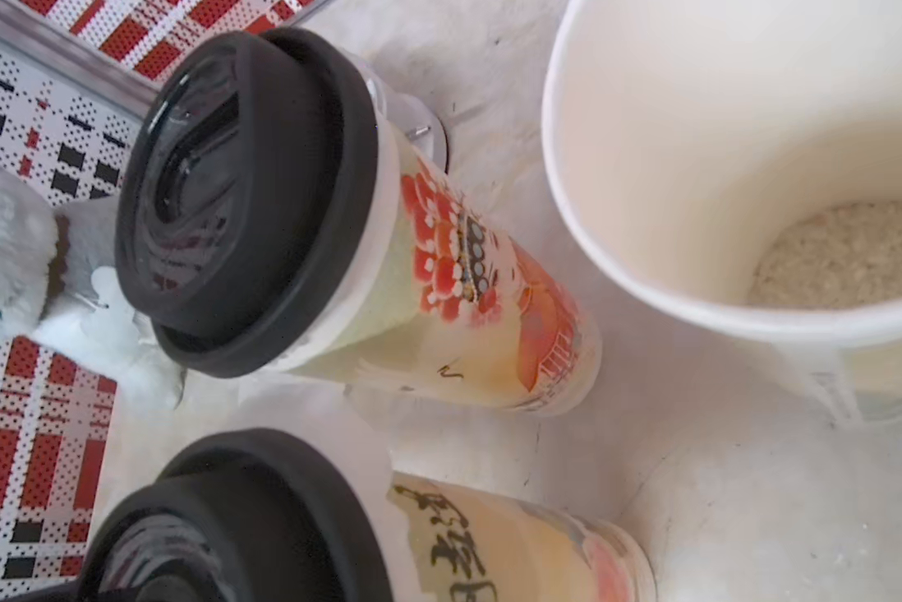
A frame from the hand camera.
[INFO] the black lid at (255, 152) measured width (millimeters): 59
